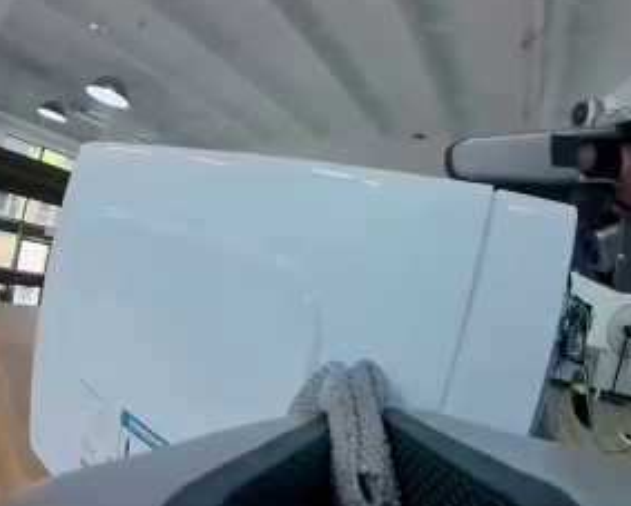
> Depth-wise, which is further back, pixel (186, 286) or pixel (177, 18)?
Pixel (177, 18).
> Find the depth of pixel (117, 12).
12.7 ft.
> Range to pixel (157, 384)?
0.5 ft.
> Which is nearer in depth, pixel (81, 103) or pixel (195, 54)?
Pixel (195, 54).
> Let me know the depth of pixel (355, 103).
16.8 ft.
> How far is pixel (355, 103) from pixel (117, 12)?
12.6 ft.
